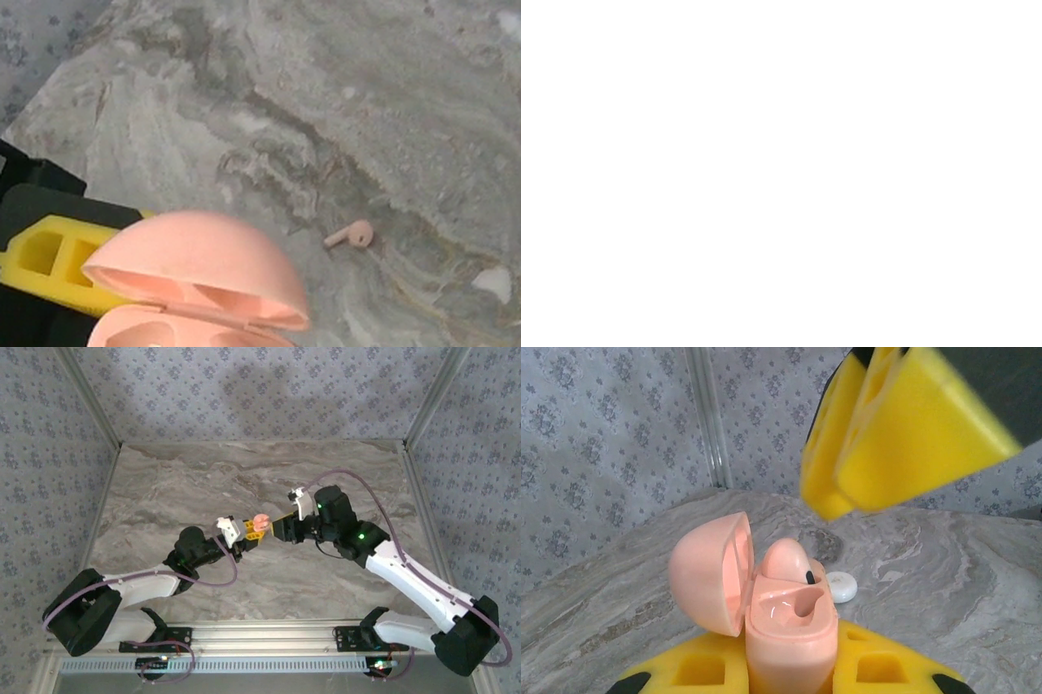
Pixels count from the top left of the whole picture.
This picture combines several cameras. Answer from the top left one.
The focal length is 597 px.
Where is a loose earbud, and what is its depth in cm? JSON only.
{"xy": [351, 233], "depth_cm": 36.8}
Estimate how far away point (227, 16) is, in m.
0.547
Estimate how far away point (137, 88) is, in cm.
56.5
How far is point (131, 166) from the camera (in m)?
0.517
